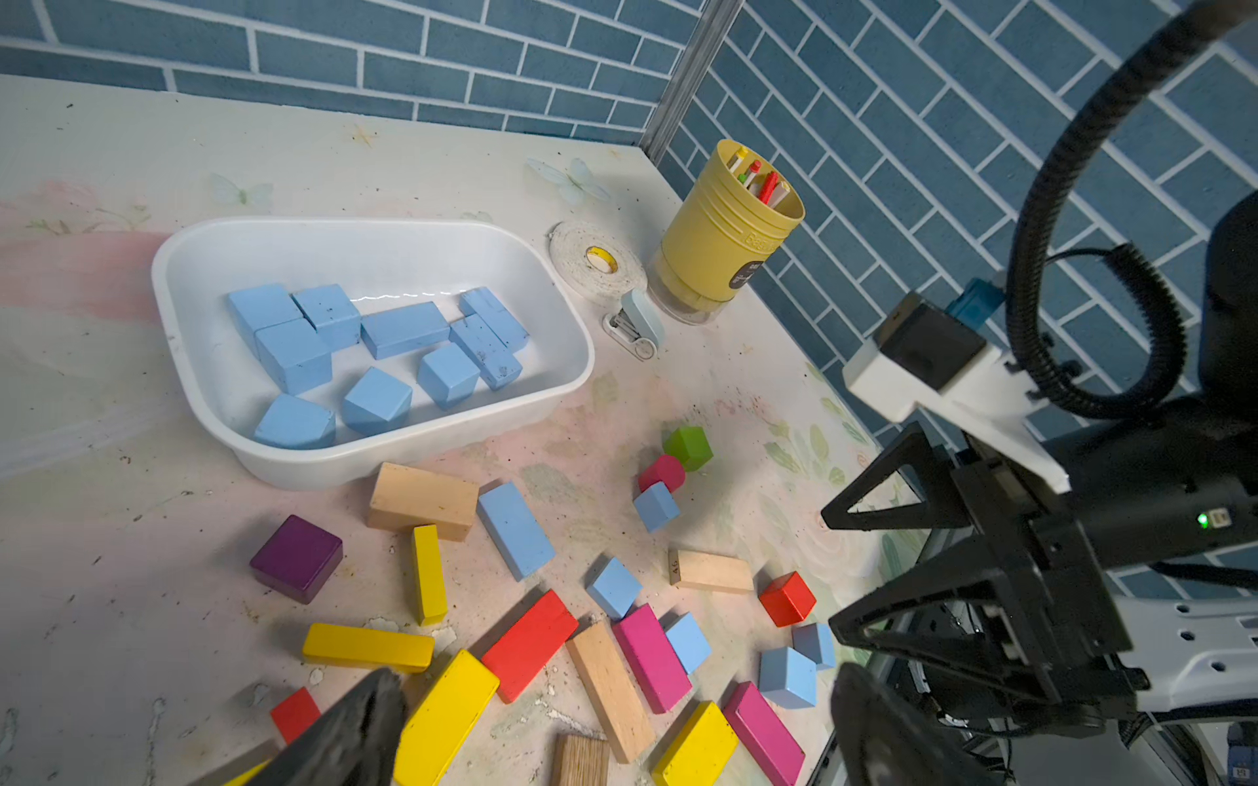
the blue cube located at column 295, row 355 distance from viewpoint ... 27.3 cm.
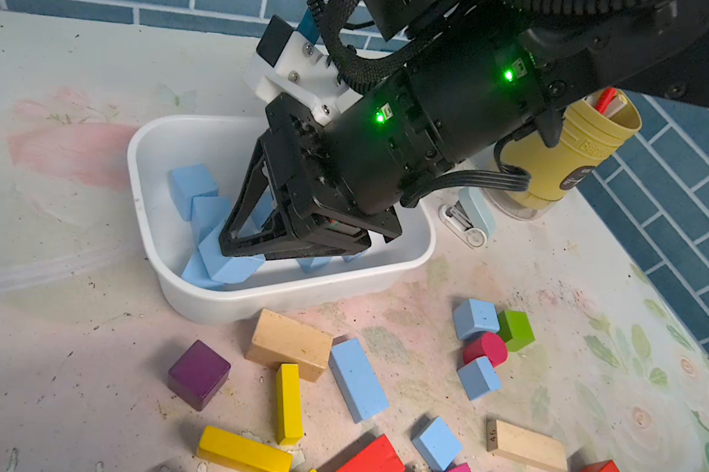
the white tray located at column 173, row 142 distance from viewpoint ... 32.4 cm.
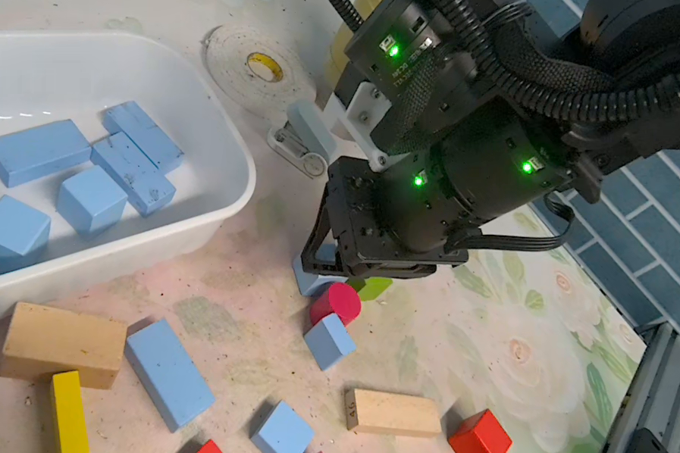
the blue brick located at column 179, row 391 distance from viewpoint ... 30.6 cm.
